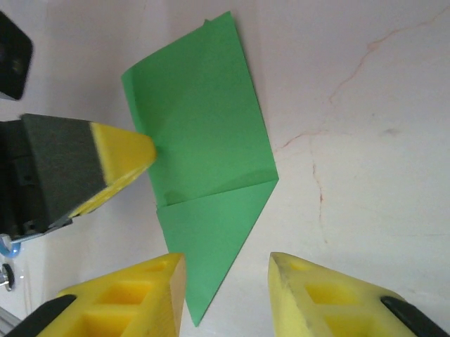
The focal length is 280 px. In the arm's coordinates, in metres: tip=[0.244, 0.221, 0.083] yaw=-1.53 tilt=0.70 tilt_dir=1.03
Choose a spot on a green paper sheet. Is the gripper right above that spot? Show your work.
Green paper sheet: at (191, 96)
Spot straight below the gripper: (302, 218)
Offset right in the picture ≈ -0.079 m
Offset up in the picture ≈ 0.072 m
Picture right, in the arm's axes = (cos(yaw), sin(yaw)) = (cos(-1.53), sin(-1.53)) = (0.041, -0.999)
Picture up, in the arm's axes = (-sin(yaw), cos(yaw)) = (0.999, 0.041)
Move = offset right × picture right + offset up × picture up = -0.079 × (0.041, -0.999) + 0.072 × (0.999, 0.041) = (0.069, 0.082) m
Target = tip + move = (0.244, 0.221) + (0.069, 0.082) = (0.313, 0.303) m
Distance to move = √(0.069² + 0.082²) = 0.107 m
Lined up (within 0.02 m)? 0.107 ≥ 0.02, so no
